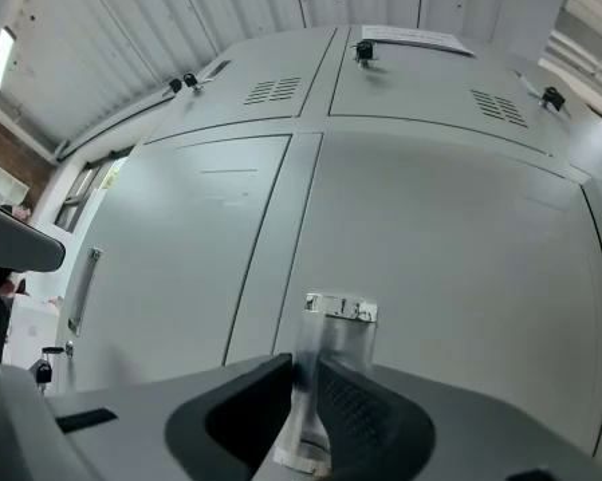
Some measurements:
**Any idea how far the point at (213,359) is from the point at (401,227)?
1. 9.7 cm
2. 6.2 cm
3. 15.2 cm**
3. 15.2 cm

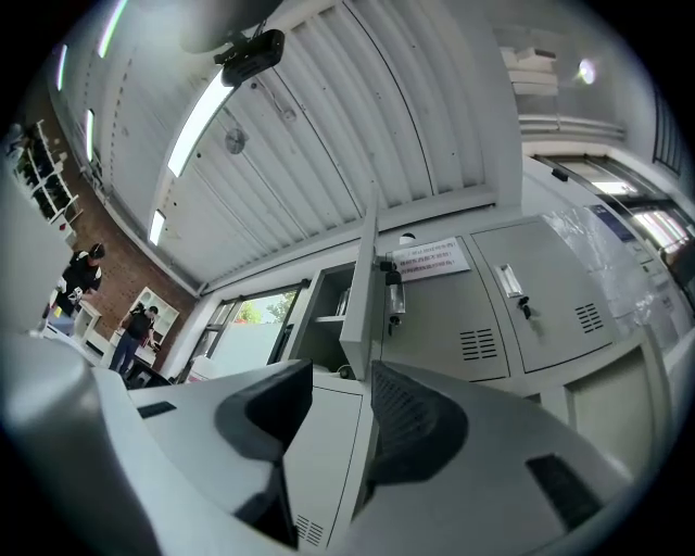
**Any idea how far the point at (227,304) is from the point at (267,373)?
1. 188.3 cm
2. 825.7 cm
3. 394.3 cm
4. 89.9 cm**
3. 394.3 cm

